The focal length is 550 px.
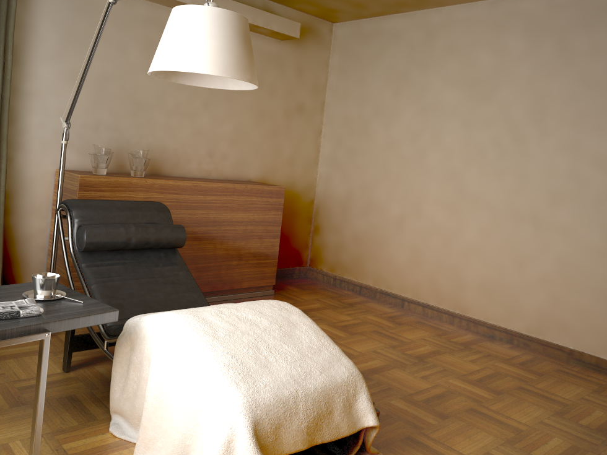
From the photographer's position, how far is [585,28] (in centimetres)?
349

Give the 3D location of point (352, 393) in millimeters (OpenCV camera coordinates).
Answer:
(176, 597, 2049)

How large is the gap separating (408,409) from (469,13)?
2966 mm

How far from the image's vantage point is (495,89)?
3.95 metres

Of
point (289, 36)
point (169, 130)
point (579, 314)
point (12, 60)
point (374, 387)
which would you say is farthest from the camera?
point (289, 36)

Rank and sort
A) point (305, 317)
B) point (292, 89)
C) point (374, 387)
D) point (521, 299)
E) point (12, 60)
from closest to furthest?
point (305, 317) → point (374, 387) → point (12, 60) → point (521, 299) → point (292, 89)

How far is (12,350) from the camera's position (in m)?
2.89

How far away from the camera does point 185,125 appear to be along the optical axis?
4.24 meters

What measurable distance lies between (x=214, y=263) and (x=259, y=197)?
621mm

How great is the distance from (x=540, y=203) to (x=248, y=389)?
2.73 metres

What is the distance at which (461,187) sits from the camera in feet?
13.7

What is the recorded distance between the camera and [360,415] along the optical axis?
6.71 feet

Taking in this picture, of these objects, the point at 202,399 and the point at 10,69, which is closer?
the point at 202,399

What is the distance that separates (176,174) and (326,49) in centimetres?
197

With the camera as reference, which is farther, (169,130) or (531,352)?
(169,130)

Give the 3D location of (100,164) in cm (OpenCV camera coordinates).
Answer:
(-131, -41, 350)

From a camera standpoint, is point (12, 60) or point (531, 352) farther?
point (531, 352)

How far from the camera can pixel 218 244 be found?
411cm

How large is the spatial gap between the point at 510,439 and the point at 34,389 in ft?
6.92

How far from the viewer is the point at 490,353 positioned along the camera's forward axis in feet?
12.1

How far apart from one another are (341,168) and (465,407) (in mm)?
2726

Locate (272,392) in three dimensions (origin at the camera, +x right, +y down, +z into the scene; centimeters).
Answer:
(-10, 53, 183)

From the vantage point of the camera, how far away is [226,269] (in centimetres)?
419
